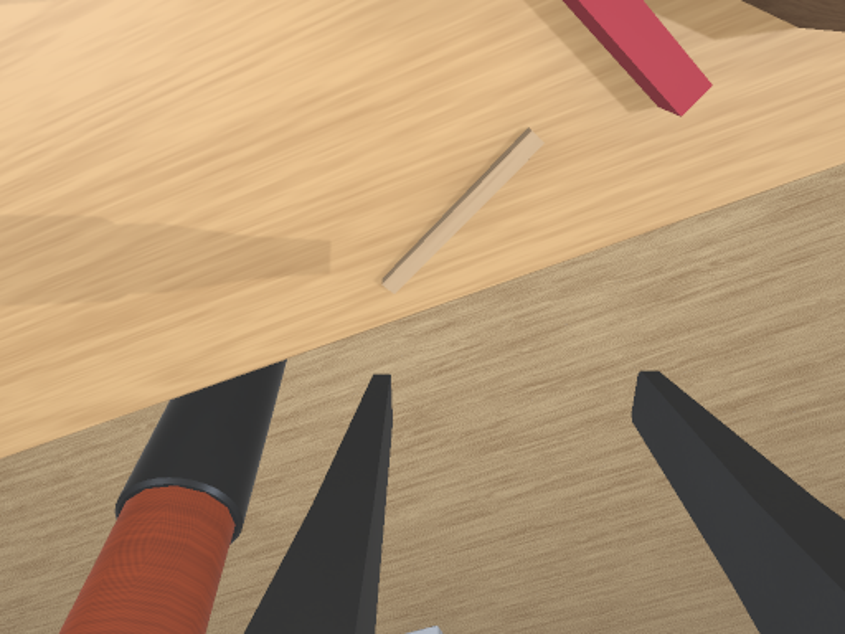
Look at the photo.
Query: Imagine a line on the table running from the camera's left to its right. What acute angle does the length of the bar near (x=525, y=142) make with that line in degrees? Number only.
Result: 47
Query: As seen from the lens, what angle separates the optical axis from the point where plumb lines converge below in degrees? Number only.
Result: 32
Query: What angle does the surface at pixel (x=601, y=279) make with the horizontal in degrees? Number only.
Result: 0
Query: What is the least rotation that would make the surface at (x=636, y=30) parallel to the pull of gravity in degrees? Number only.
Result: 90
